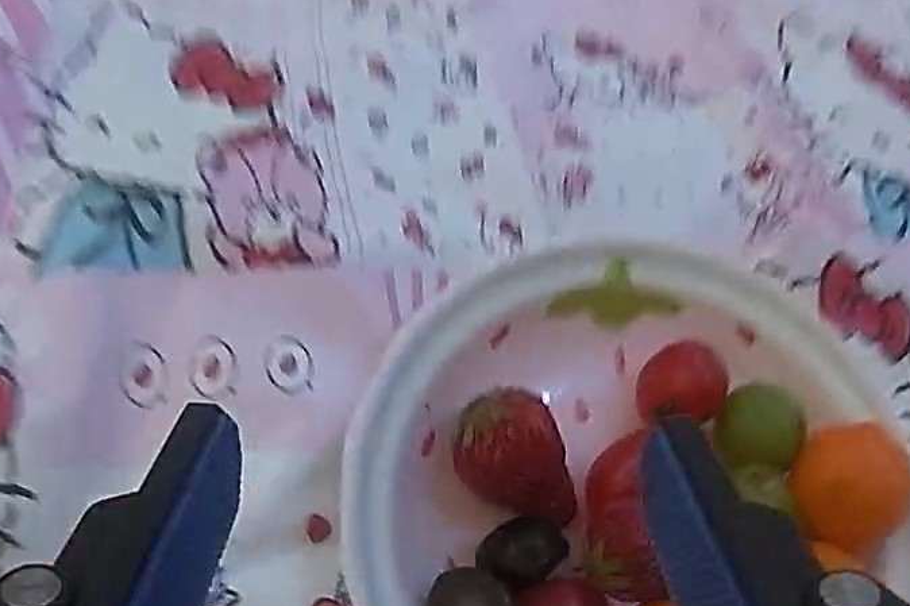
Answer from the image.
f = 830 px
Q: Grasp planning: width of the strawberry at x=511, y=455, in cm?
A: approximately 3.4 cm
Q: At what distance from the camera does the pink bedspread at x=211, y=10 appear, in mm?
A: approximately 334 mm
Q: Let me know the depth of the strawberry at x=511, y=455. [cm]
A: approximately 22.9 cm
